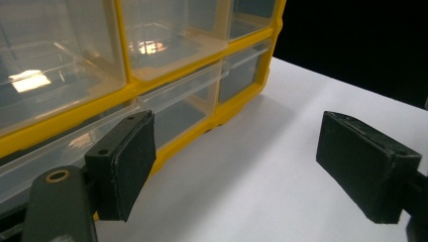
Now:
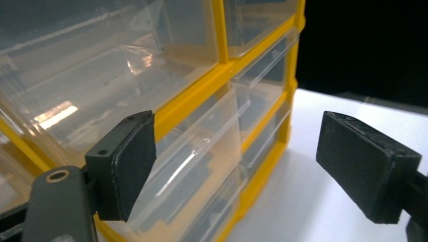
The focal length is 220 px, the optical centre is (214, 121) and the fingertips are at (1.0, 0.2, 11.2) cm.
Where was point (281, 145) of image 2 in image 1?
[257, 86]
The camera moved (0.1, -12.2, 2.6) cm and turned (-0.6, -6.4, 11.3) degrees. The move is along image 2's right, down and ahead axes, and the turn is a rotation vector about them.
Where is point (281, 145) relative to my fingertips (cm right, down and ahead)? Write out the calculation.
Same point in image 1: (257, 86)
Lens distortion: small
With the camera's turn undone = (257, 86) rotated by (0.6, 6.4, -11.3) degrees = (275, 72)
Parallax in y = 72 - 145 = -73 px
Pixels from centre = 72 - 121 = -49 px
Depth = (focal length · move down - pixels from centre · move ahead) / parallax = (220 · (-12.2) - (-49) · 2.6) / (-73) = (-2684 - (-127.4)) / (-73) = -2556.6 / (-73) = 35.0 cm
Right of the camera = (x - centre x) · depth / focal length = (281 - 214) · 35.0 / 220 = 10.7 cm
Down from the camera = (y - centre y) · depth / focal length = (145 - 121) · 35.0 / 220 = 3.8 cm
From the fingertips = (right, down, depth) - fingertips = (10.7, 3.8, 35.0) - (1.0, 0.2, 11.2) = (9.7, 3.6, 23.8) cm
Between the fingers? no
